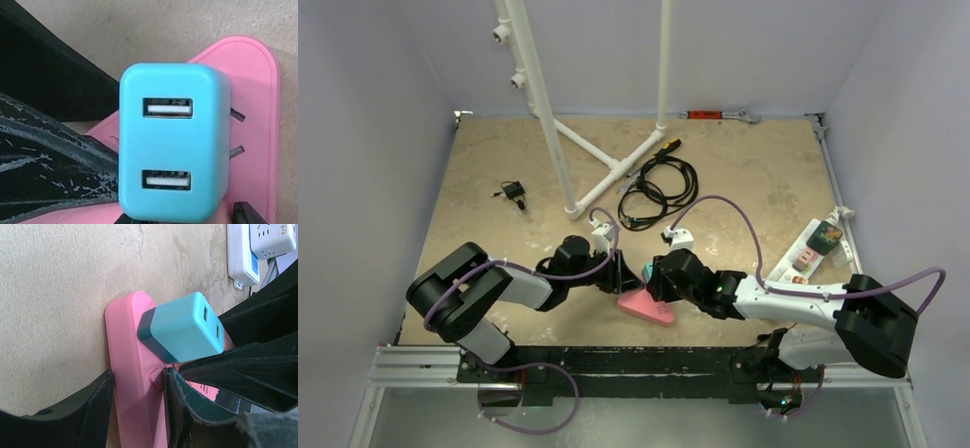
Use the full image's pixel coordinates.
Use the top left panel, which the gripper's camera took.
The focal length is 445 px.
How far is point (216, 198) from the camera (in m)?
0.11
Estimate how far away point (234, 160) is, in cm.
15.1
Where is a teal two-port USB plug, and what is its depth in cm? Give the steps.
Position in the image: (173, 142)
Opposite edges: (173, 222), (176, 63)
Span in pixels = sqrt((176 - 173)^2 + (222 - 63)^2) = 159 px
True span ≈ 3.9 cm
Depth = focal length * true span / span in pixels = 445 * 3.9 / 159 = 10.9 cm
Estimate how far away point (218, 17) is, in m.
0.18
